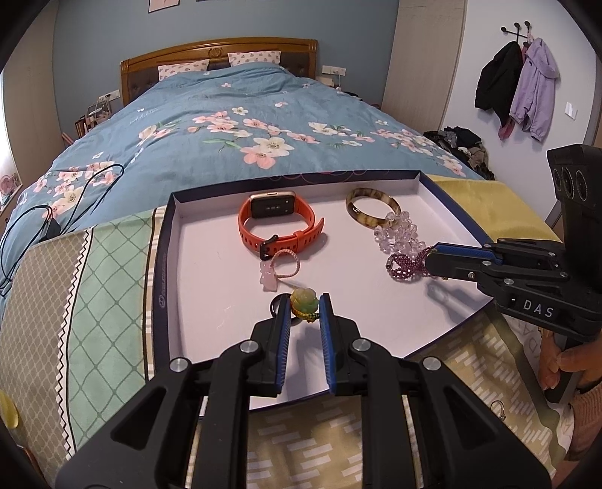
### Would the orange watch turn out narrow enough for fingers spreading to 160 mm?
Yes.

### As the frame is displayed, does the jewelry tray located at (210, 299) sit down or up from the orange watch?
down

